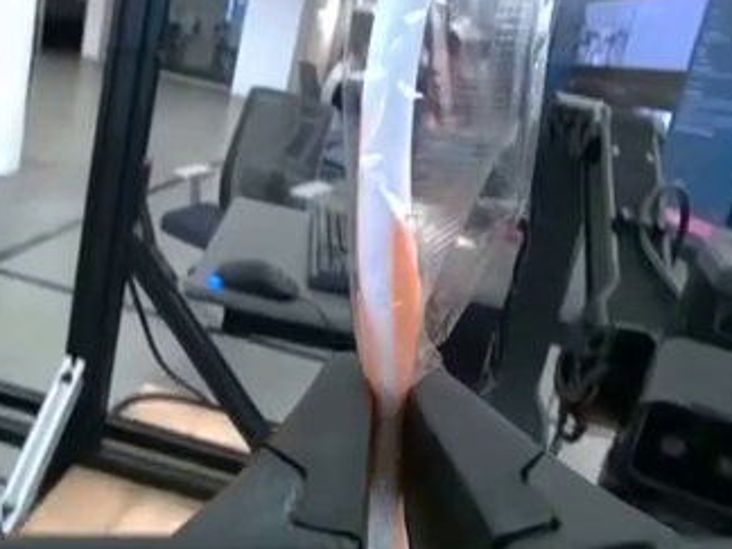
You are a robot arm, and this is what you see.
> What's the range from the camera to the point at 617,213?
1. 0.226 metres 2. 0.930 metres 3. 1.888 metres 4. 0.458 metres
4
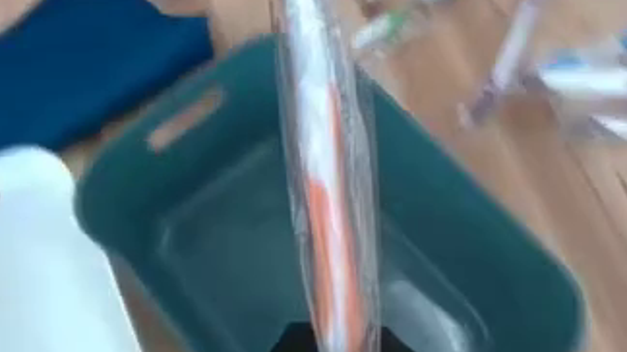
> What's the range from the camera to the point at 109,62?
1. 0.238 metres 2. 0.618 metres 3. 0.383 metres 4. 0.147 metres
3
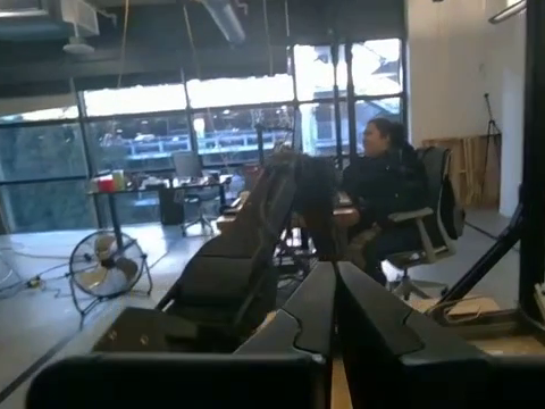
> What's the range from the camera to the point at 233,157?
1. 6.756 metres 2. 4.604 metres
2
